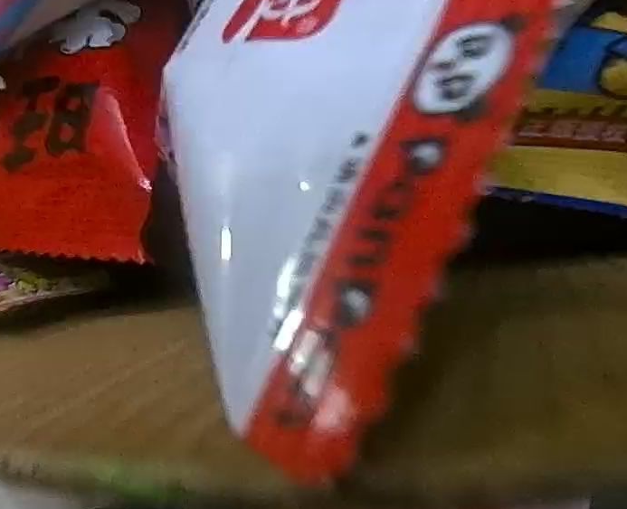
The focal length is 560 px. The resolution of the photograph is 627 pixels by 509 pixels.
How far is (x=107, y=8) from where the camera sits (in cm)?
8.4

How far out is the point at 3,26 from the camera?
0.238ft

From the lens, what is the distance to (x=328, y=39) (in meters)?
0.038

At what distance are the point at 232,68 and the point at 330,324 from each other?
0.025 m

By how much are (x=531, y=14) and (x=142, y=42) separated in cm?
7.4

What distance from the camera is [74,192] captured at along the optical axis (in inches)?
3.24

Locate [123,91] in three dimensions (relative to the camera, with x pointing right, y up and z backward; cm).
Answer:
(-3.1, 2.6, -8.3)

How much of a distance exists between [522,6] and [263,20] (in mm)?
23

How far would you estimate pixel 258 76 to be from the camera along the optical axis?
0.041 meters

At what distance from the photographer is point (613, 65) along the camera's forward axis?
0.207 ft

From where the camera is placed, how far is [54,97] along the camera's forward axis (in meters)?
0.084

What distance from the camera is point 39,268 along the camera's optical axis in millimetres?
92

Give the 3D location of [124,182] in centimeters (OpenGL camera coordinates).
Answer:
(-2.9, 1.1, -8.0)

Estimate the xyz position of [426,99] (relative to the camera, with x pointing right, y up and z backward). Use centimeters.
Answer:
(0.6, 0.9, -3.1)

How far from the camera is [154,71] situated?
3.39 inches
